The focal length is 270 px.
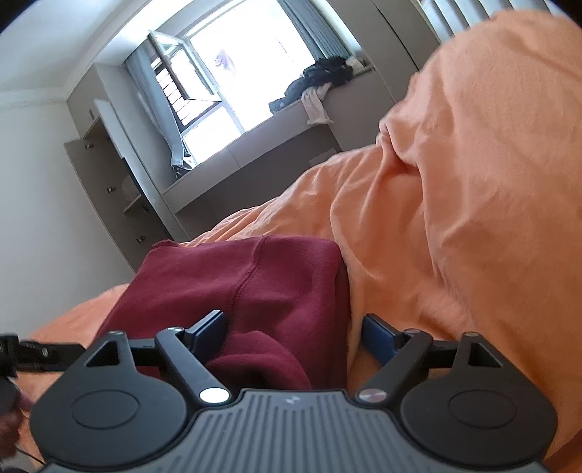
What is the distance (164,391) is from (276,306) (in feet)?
0.32

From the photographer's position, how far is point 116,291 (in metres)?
1.02

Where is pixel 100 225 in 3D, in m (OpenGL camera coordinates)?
(-1.724, 0.282, -1.939)

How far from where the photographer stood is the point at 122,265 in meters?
2.04

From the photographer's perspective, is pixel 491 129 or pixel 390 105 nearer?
pixel 491 129

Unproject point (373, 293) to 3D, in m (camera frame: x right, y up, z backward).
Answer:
(0.055, -0.026, -0.178)

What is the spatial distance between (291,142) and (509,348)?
2357 mm

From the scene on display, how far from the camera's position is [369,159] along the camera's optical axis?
0.31m

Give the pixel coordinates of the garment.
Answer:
[255, 357]

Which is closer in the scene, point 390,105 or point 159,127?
point 390,105

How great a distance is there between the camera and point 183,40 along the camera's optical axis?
6.425 feet

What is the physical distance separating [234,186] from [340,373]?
8.135 feet

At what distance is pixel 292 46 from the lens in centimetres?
195.9

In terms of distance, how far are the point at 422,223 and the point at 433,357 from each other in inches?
5.60

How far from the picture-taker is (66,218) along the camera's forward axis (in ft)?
5.30

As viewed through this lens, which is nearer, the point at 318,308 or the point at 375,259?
the point at 318,308

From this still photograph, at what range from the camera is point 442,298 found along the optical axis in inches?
5.52

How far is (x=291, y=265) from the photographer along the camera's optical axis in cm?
17.2
